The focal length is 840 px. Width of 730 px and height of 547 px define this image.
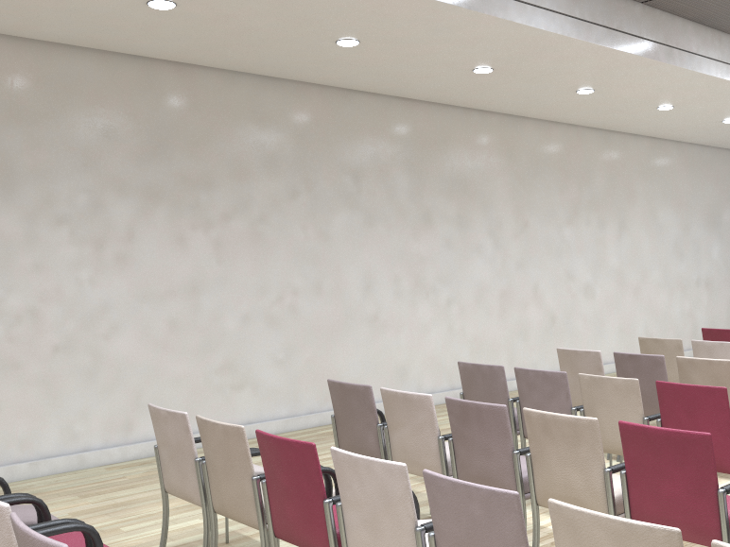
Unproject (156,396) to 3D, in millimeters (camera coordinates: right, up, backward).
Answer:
(-1837, -1083, -7519)

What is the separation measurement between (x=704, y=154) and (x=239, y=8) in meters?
10.2

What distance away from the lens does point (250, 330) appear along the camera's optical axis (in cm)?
813

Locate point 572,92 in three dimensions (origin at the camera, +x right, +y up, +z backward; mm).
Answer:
(2308, 2019, -9190)

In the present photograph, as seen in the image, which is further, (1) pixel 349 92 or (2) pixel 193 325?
(1) pixel 349 92

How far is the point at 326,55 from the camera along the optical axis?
24.4ft

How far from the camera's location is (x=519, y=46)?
721 centimetres

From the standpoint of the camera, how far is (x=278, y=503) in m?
3.82

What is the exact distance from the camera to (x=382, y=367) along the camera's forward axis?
30.2 feet

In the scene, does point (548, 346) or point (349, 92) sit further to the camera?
point (548, 346)

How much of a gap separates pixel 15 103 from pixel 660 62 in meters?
5.75

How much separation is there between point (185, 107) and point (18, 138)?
152 centimetres

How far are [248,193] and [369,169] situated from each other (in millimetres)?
1565

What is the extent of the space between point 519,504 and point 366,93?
696 cm

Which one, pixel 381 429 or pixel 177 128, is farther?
pixel 177 128

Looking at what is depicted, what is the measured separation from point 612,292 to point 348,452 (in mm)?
9444

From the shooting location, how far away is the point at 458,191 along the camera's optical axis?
393 inches

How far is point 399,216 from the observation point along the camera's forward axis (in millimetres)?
9384

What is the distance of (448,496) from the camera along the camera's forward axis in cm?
292

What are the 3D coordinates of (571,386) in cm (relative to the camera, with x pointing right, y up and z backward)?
(174, -96, -703)

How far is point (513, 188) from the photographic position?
1065 centimetres

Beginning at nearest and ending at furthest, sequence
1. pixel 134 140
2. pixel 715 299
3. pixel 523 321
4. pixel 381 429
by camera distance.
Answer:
pixel 381 429, pixel 134 140, pixel 523 321, pixel 715 299

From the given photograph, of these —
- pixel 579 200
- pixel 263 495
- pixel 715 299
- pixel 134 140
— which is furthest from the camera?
pixel 715 299
